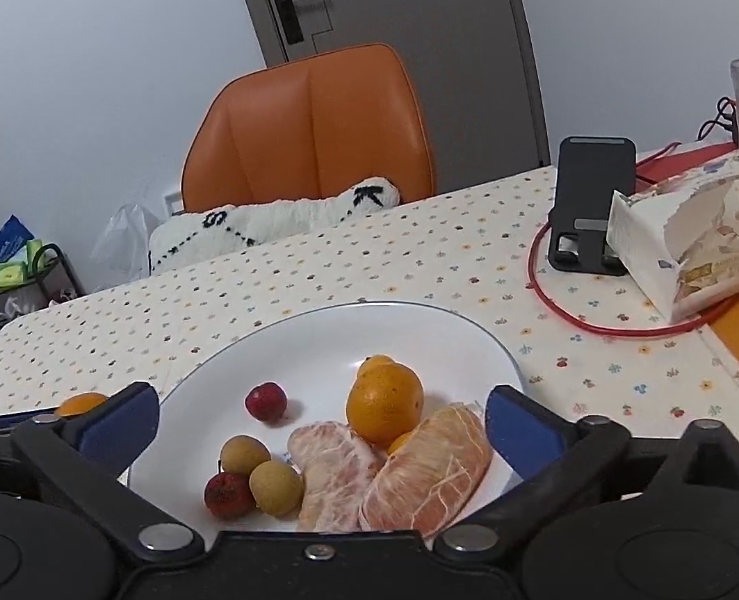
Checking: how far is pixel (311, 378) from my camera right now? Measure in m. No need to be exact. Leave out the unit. 0.3
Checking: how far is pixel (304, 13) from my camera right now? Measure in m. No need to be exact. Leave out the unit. 1.5
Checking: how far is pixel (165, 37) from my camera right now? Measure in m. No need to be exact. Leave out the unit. 1.5
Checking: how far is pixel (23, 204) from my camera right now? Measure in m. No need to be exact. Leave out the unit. 1.7
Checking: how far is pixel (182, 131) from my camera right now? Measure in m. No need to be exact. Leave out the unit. 1.7
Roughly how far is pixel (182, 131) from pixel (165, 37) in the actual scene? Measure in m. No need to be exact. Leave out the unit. 0.3
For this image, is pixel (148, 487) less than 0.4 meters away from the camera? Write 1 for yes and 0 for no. 1
